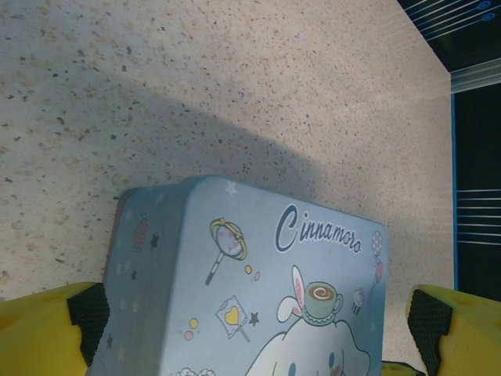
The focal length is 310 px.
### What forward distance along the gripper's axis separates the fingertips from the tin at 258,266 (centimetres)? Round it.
4

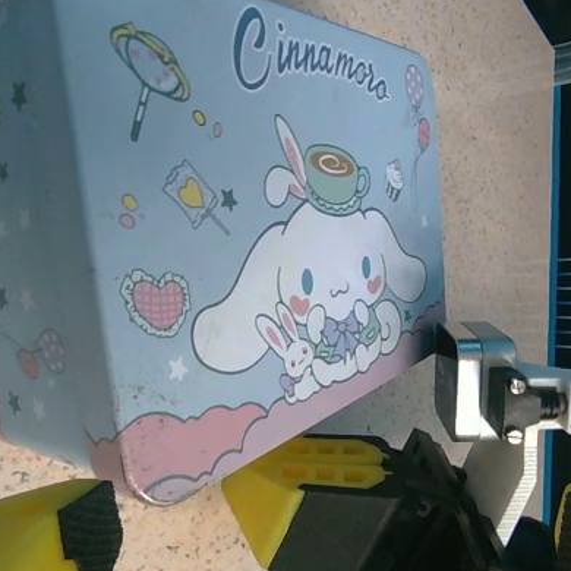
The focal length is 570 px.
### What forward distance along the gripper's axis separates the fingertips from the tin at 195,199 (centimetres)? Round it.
7

